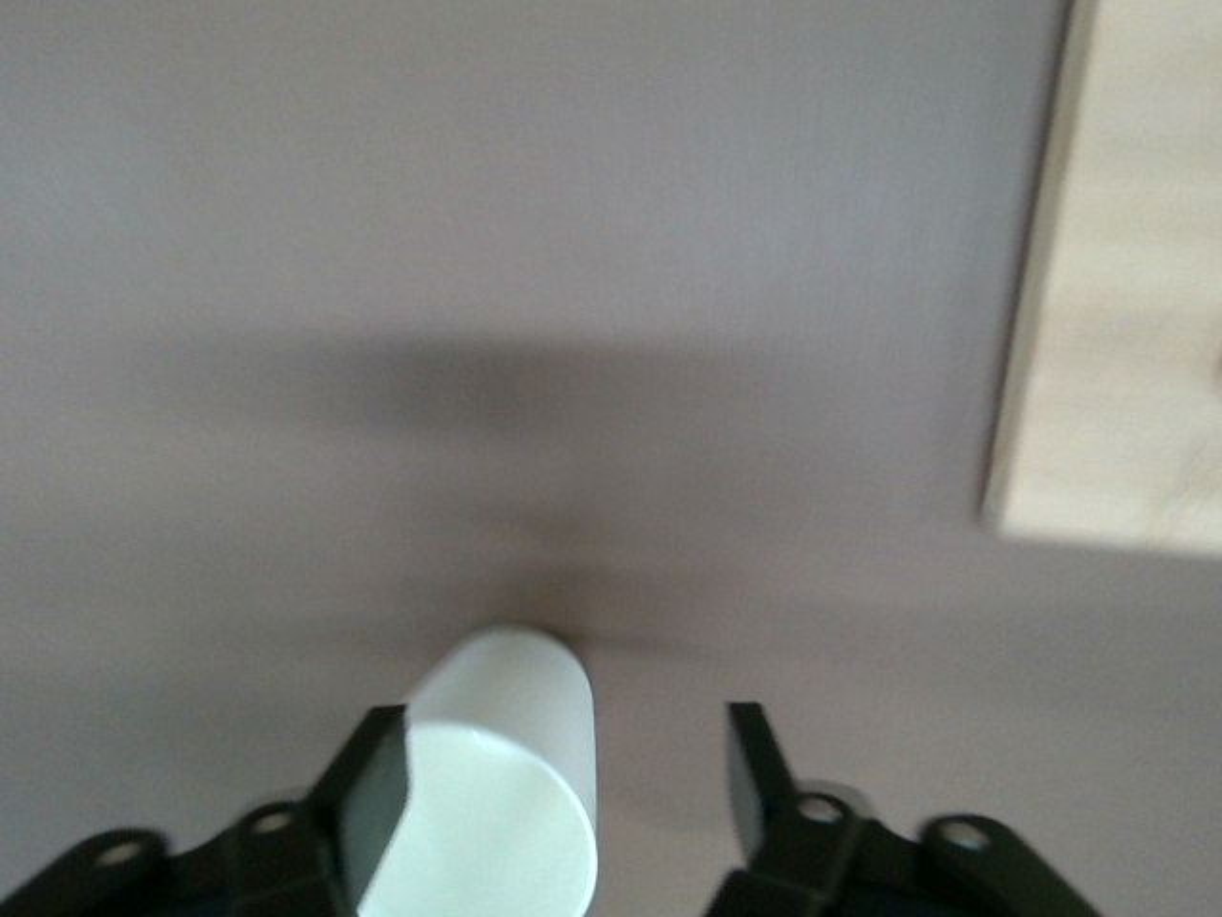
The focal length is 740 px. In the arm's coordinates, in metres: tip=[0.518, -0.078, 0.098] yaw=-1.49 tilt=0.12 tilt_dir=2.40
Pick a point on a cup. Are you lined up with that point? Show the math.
Cup: at (493, 835)
Spot straight below the gripper: (607, 575)
Offset right in the picture ≈ -0.025 m
Offset up in the picture ≈ -0.045 m
Picture right, in the arm's axes = (cos(yaw), sin(yaw)) = (cos(-1.49), sin(-1.49)) = (0.081, -0.997)
Picture up, in the arm's axes = (-sin(yaw), cos(yaw)) = (0.997, 0.081)
Move = offset right × picture right + offset up × picture up = -0.025 × (0.081, -0.997) + (-0.045) × (0.997, 0.081) = (-0.047, 0.021) m
New position = tip + move = (0.518, -0.078) + (-0.047, 0.021) = (0.471, -0.057) m
Length of the move = √((-0.047)² + 0.021²) = 0.051 m
Lined up (within 0.02 m)? 0.051 ≥ 0.02, so no
